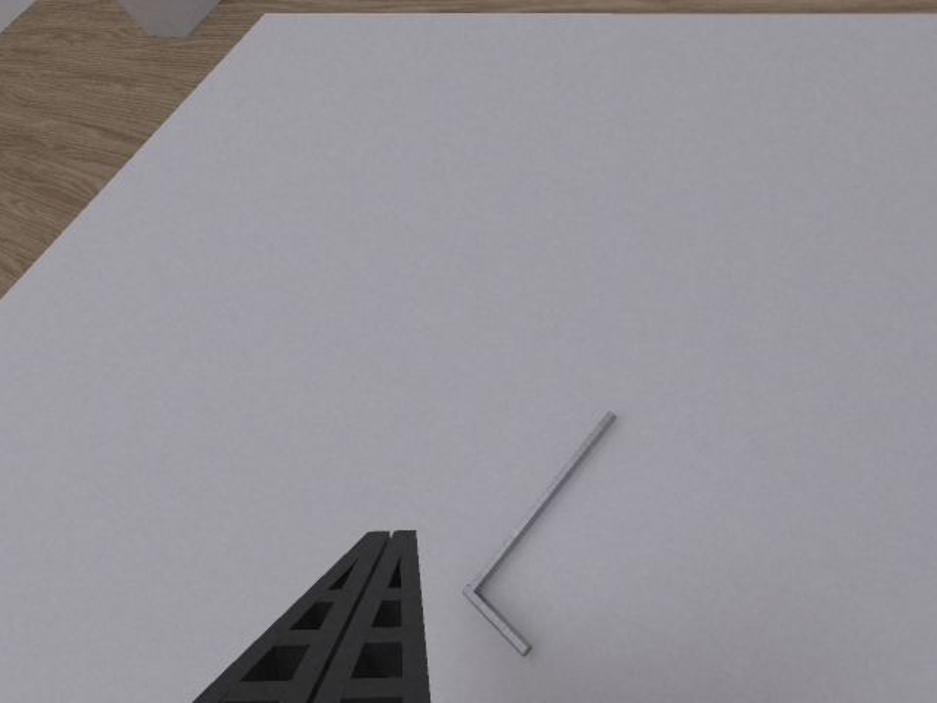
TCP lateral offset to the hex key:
right: 2.6 centimeters
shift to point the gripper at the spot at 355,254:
left: 4.7 centimeters and up: 4.8 centimeters
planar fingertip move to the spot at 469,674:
right: 1.2 centimeters and down: 5.8 centimeters
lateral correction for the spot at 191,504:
left: 10.0 centimeters
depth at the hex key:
18.5 centimeters
